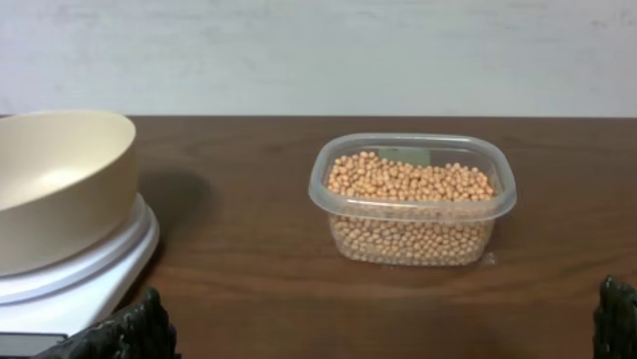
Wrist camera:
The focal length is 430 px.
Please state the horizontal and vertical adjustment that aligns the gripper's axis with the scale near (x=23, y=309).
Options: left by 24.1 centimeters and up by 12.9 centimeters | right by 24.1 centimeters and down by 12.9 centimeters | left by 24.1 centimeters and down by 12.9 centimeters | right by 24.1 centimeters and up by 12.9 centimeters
left by 24.1 centimeters and down by 12.9 centimeters
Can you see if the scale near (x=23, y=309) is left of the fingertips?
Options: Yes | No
Yes
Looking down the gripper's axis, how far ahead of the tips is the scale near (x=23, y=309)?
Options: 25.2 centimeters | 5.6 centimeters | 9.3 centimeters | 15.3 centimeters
15.3 centimeters
